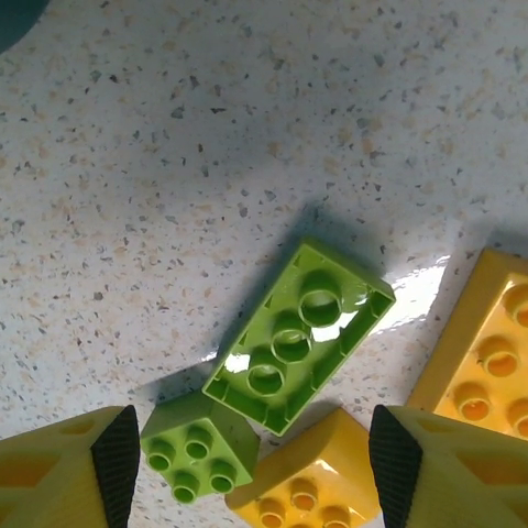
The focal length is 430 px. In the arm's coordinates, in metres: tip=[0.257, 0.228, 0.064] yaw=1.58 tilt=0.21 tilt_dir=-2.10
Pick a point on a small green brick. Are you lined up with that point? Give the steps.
Small green brick: at (204, 448)
Going straight down, the gripper lands at: (278, 331)
Offset right in the picture ≈ -0.023 m
Offset up in the picture ≈ -0.044 m
Picture right, in the arm's axes = (cos(yaw), sin(yaw)) = (cos(1.58), sin(1.58)) = (-0.009, 1.000)
Picture up, in the arm's axes = (-sin(yaw), cos(yaw)) = (-1.000, -0.009)
Move = offset right · picture right + offset up · picture up = -0.023 · (-0.009, 1.000) + (-0.044) · (-1.000, -0.009) = (0.044, -0.023) m
New position = tip + move = (0.257, 0.228) + (0.044, -0.023) = (0.301, 0.205) m
Length of the move = √(0.044² + (-0.023)²) = 0.050 m
Lined up (within 0.02 m)? 0.050 ≥ 0.02, so no
